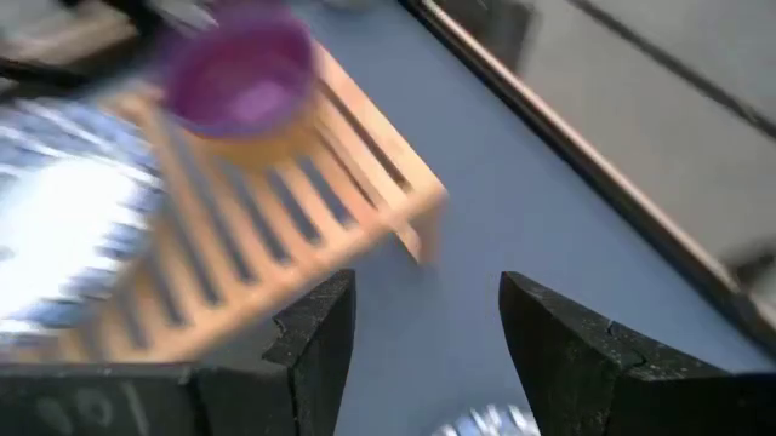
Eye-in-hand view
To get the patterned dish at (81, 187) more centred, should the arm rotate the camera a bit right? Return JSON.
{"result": "no"}

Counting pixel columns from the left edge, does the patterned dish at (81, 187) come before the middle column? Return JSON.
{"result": "yes"}

